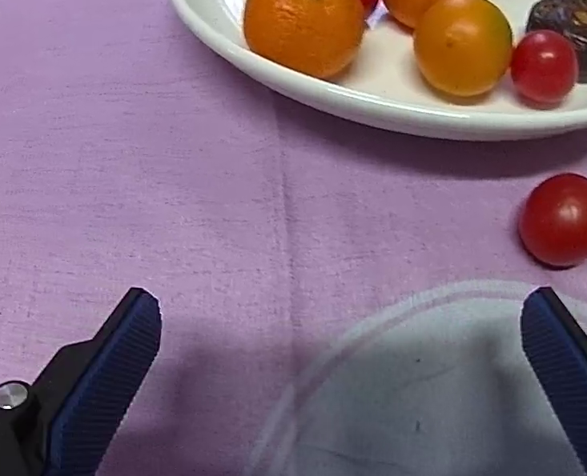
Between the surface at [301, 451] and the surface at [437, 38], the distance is 6 inches.
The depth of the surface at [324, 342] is 6 inches.
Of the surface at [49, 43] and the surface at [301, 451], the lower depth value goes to the surface at [301, 451].
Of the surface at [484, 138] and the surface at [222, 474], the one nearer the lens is the surface at [222, 474].
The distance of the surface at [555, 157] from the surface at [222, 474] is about 6 inches.
